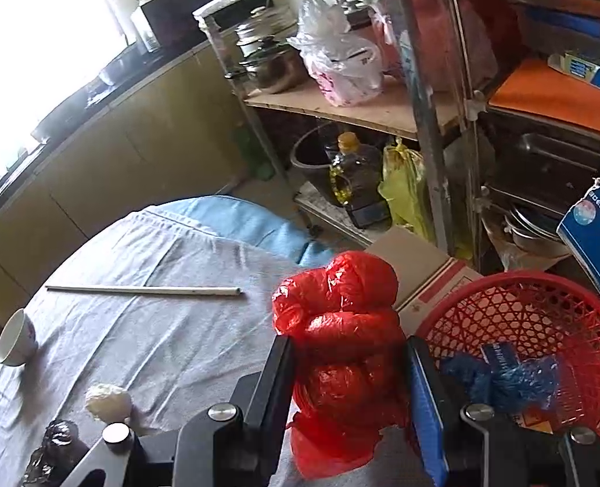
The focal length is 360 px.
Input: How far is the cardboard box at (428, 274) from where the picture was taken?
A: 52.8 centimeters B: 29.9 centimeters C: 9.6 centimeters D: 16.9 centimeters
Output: A
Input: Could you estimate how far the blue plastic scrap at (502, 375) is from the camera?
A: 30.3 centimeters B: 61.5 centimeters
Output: A
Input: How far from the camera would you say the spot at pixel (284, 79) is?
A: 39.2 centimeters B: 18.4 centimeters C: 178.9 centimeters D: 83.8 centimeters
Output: D
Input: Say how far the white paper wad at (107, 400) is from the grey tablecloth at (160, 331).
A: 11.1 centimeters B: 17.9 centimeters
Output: A
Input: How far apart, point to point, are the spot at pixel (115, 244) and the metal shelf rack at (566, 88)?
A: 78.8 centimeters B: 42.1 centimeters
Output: A
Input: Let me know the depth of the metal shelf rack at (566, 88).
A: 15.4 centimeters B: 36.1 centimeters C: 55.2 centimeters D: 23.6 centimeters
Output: B
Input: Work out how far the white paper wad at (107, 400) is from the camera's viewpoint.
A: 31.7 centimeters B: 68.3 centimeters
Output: A
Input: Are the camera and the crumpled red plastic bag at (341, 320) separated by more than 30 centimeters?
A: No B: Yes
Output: A
